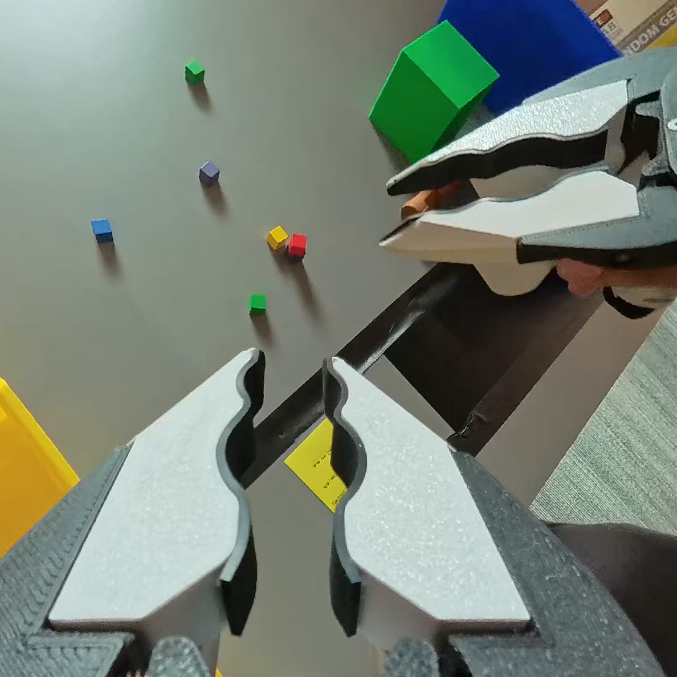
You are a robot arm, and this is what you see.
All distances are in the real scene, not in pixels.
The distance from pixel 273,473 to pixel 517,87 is 0.401 meters.
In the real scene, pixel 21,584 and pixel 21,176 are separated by 0.318 meters, point to point.
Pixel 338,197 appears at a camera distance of 0.386 meters.
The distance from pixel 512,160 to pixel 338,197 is 0.174 meters.
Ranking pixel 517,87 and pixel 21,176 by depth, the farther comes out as pixel 517,87.
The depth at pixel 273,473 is 0.281 meters.
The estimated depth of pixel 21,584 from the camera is 0.059 meters.
